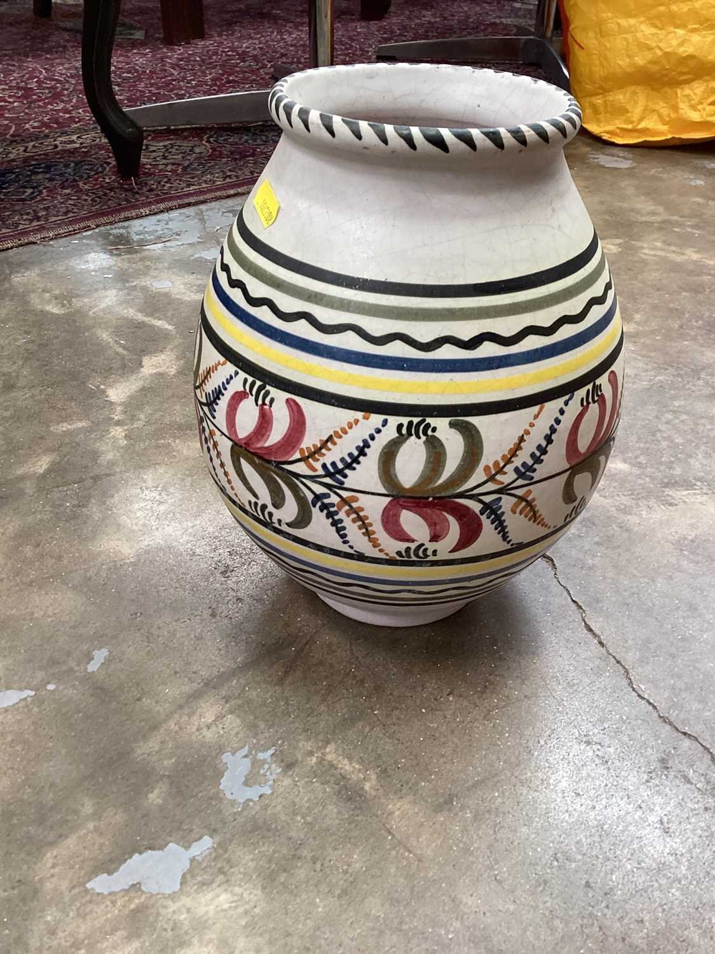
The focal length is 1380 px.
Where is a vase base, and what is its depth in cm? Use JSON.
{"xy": [392, 612], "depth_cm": 101.2}
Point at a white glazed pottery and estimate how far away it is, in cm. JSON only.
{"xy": [412, 339], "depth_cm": 81.7}
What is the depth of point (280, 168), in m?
0.861
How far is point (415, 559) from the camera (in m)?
0.888
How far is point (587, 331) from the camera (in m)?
0.865
